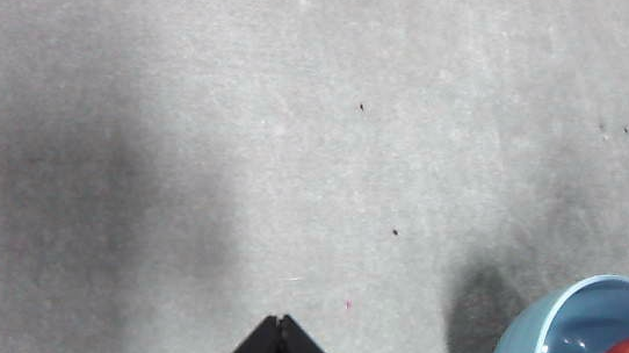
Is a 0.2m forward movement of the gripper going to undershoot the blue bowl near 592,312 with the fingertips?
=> No
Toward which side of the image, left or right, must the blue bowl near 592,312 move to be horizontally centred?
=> Left
